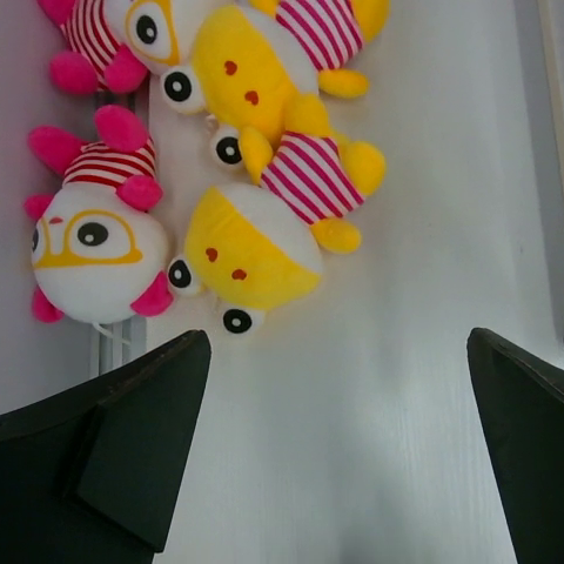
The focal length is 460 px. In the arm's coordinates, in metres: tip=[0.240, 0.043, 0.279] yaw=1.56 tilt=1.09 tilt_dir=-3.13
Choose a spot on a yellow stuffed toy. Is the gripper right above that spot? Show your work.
Yellow stuffed toy: pixel (323, 173)
Where the gripper would land: (354, 368)
Error right in the picture ≈ -0.021 m
Error up in the picture ≈ 0.151 m
Picture right, in the arm's axes = (cos(yaw), sin(yaw)) = (cos(1.56), sin(1.56)) = (0.011, 1.000)
Picture up, in the arm's axes = (-sin(yaw), cos(yaw)) = (-1.000, 0.011)
Move = error right * picture right + error up * picture up = -0.021 * (0.011, 1.000) + 0.151 * (-1.000, 0.011) = (-0.151, -0.019) m
Target = tip + move = (0.240, 0.043) + (-0.151, -0.019) = (0.089, 0.024) m
Length of the move = sqrt((-0.151)^2 + (-0.019)^2) = 0.152 m
Lined up (within 0.02 m)? 0.152 >= 0.02, so no
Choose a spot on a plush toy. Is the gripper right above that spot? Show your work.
Plush toy: pixel (99, 257)
Where the gripper would land: (354, 368)
Error right in the picture ≈ -0.196 m
Error up in the picture ≈ 0.083 m
Picture right, in the arm's axes = (cos(yaw), sin(yaw)) = (cos(1.56), sin(1.56)) = (0.011, 1.000)
Picture up, in the arm's axes = (-sin(yaw), cos(yaw)) = (-1.000, 0.011)
Move = error right * picture right + error up * picture up = -0.196 * (0.011, 1.000) + 0.083 * (-1.000, 0.011) = (-0.085, -0.195) m
Target = tip + move = (0.240, 0.043) + (-0.085, -0.195) = (0.155, -0.152) m
Length of the move = sqrt((-0.085)^2 + (-0.195)^2) = 0.213 m
Lined up (within 0.02 m)? 0.213 >= 0.02, so no
